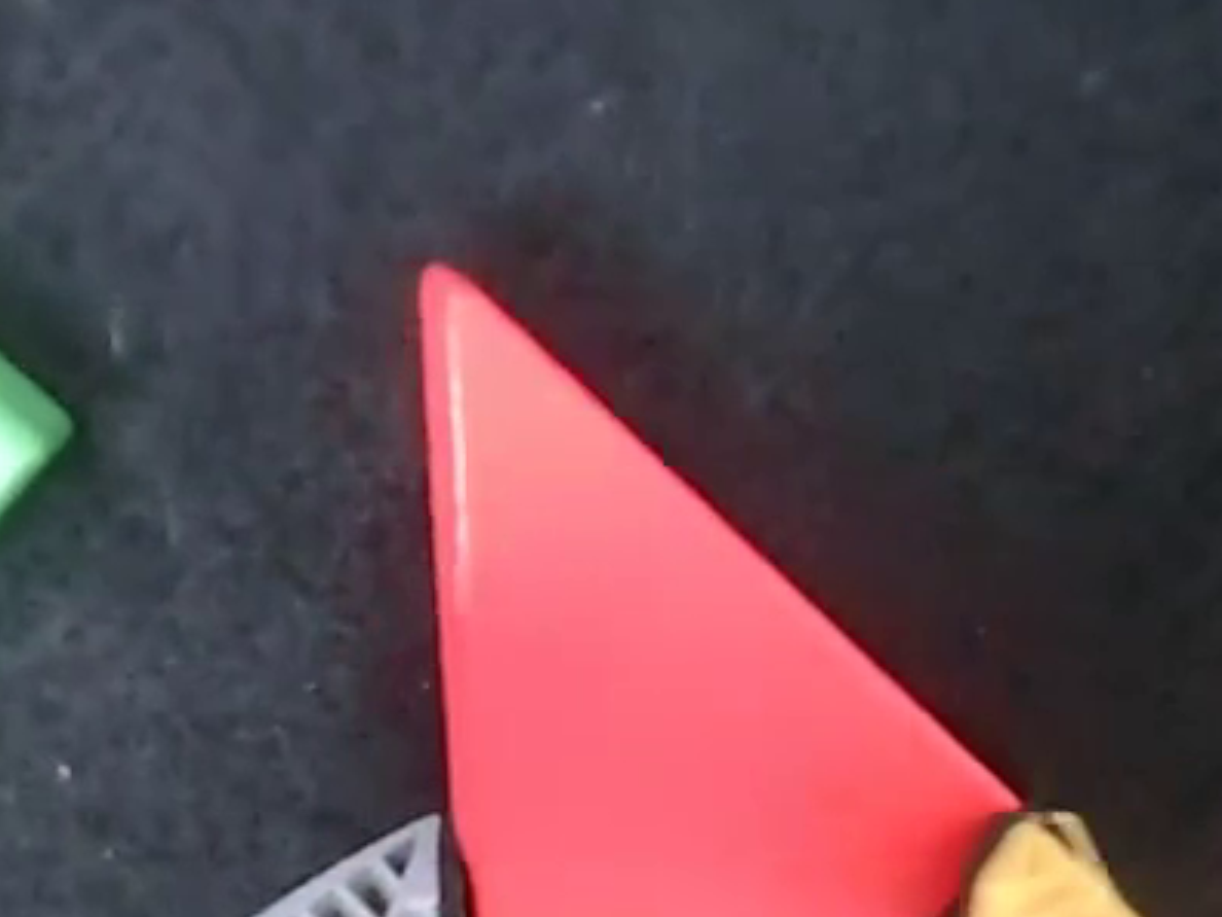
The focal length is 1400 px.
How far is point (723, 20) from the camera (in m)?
0.093
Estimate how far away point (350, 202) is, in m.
0.097
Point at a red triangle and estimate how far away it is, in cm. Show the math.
Pixel: (711, 816)
Opposite edges: (454, 807), (987, 771)
Apparent span = sqrt((987 - 454)**2 + (807 - 771)**2) = 534 px
True span ~ 4.2 cm
Depth = focal length * true span / apparent span = 1400 * 4.2 / 534 = 11.0 cm
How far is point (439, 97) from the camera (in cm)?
9.5
